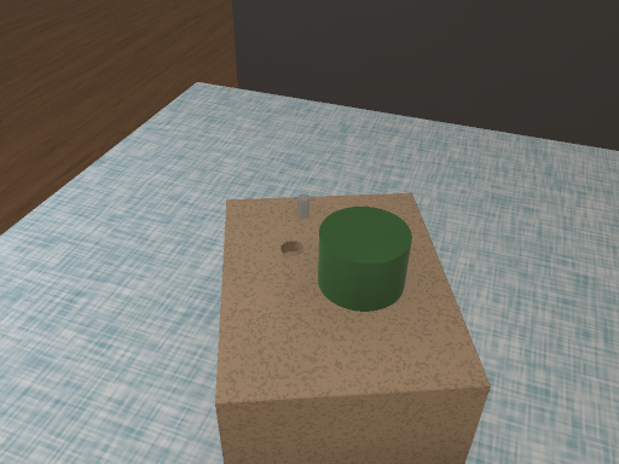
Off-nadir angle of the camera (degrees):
52
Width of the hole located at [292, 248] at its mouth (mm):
15
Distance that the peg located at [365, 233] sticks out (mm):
35
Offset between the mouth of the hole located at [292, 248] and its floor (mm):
8
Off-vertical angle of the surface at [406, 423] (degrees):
0
